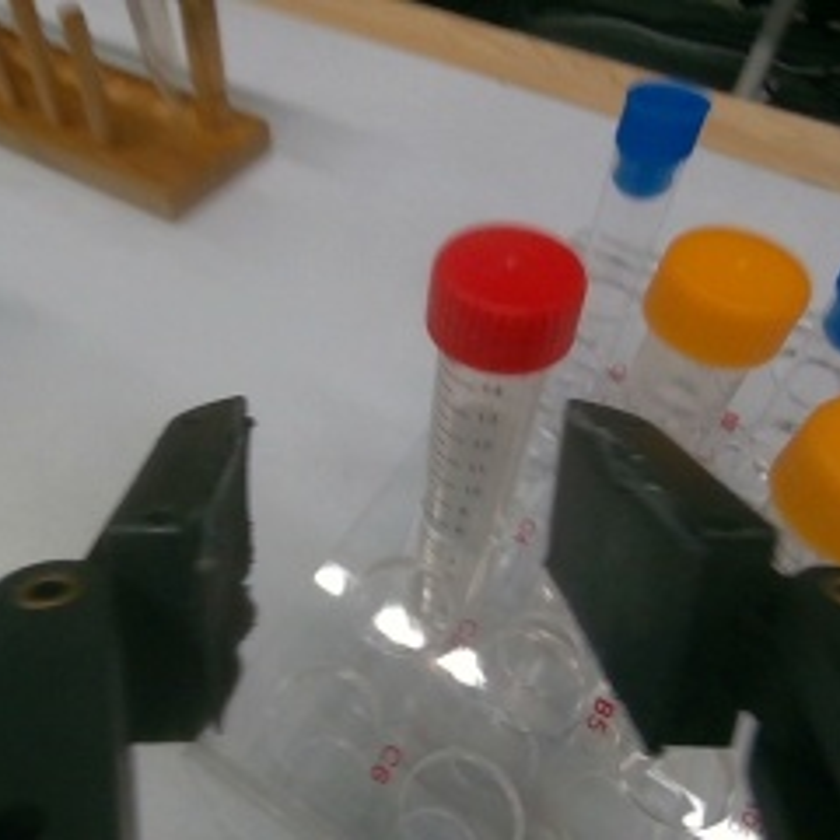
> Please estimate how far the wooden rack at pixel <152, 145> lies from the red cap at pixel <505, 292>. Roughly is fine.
approximately 267 mm
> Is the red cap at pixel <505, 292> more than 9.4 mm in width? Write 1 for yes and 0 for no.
1
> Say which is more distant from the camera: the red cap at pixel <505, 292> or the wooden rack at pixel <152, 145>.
the wooden rack
